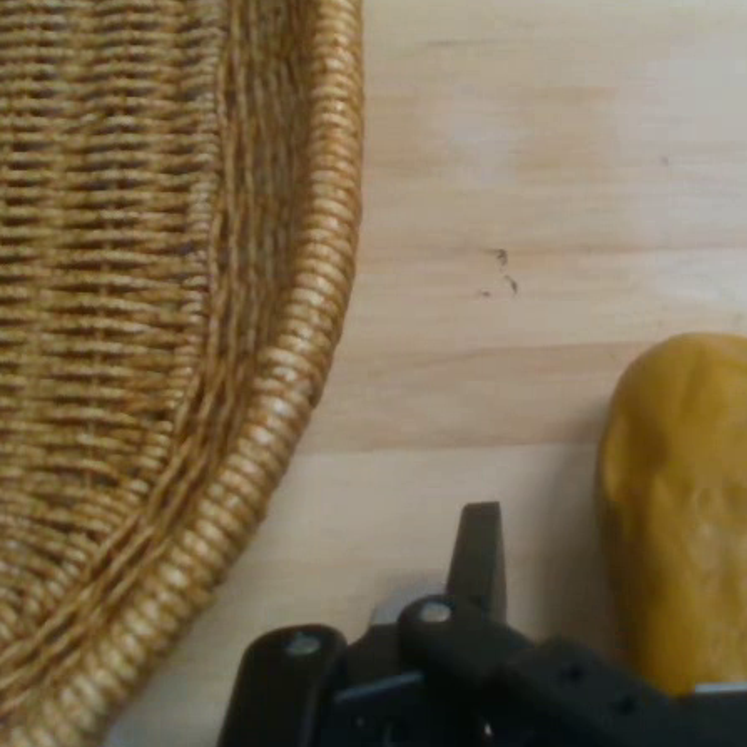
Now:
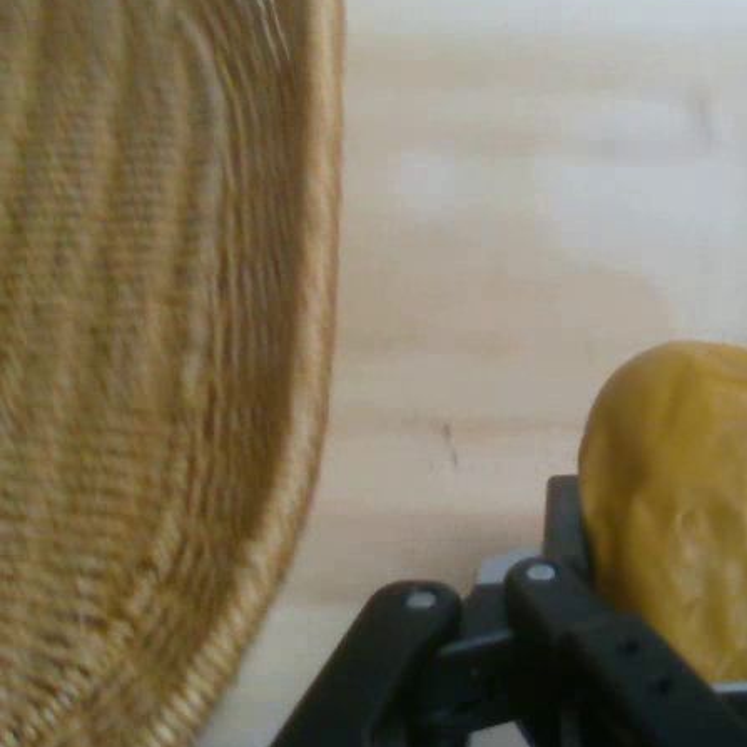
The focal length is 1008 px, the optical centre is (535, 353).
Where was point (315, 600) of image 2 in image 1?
[357, 451]
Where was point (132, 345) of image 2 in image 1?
[130, 169]
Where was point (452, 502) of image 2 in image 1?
[511, 337]
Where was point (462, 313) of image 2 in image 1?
[512, 123]
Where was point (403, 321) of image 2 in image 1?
[444, 135]
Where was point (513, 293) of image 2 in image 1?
[572, 97]
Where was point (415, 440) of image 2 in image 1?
[464, 269]
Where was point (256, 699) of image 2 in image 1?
[295, 563]
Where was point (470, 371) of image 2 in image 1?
[525, 189]
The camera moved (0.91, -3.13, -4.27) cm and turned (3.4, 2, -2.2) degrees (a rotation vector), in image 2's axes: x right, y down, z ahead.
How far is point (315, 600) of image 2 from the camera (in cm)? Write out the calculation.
In image 1: (357, 451)
Lens distortion: small
With the camera's turn undone = (357, 451) rotated by (-3.4, -2, 2.2) degrees = (314, 505)
Parallax in y = 505 − 600 = -95 px
Pixels from centre = 505 − 353 = 152 px
Depth = (focal length × move down − pixels from centre × move ahead) ÷ parallax = (1008 × (-3.13) − 152 × (-4.27)) ÷ (-95) = (-3155.04 − (-649.04)) ÷ (-95) = -2506 ÷ (-95) = 26.4 cm
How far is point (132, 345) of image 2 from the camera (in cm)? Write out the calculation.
In image 1: (130, 169)
Lens distortion: small
With the camera's turn undone = (130, 169) rotated by (-3.4, -2, 2.2) degrees = (99, 212)
Parallax in y = 212 − 345 = -133 px
Pixels from centre = 212 − 353 = -141 px
Depth = (focal length × move down − pixels from centre × move ahead) ÷ parallax = (1008 × (-3.13) − (-141) × (-4.27)) ÷ (-133) = (-3155.04 − 602.07) ÷ (-133) = -3757.11 ÷ (-133) = 28.2 cm
